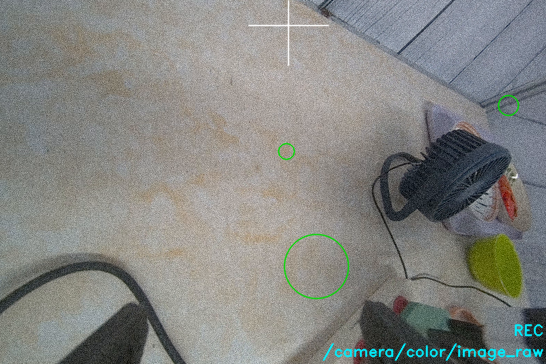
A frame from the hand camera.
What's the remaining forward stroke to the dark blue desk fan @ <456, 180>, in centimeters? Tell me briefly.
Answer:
20.2 cm more.
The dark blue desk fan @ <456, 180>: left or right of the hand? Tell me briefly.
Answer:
The dark blue desk fan @ <456, 180>? right.
